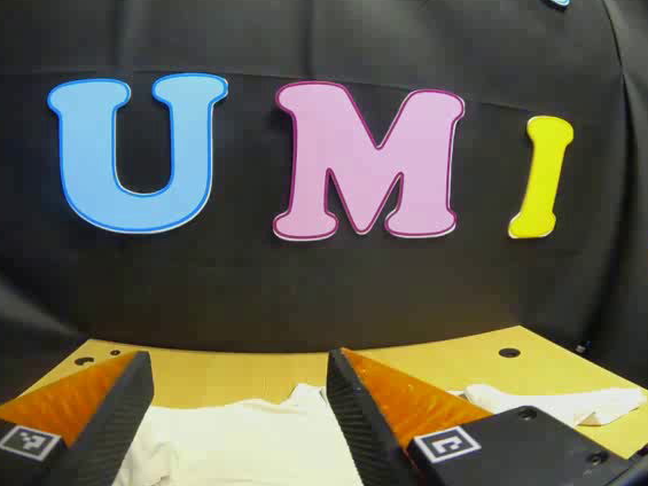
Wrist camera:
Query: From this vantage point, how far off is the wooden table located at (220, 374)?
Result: Roughly 66.6 centimetres from the viewpoint.
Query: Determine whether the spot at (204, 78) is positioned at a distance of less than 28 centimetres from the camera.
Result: no
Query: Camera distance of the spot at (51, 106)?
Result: It's roughly 48.0 centimetres from the lens.
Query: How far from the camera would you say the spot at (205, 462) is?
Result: The camera is 40.0 centimetres from the spot at (205, 462).
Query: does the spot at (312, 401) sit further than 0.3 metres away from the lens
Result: yes
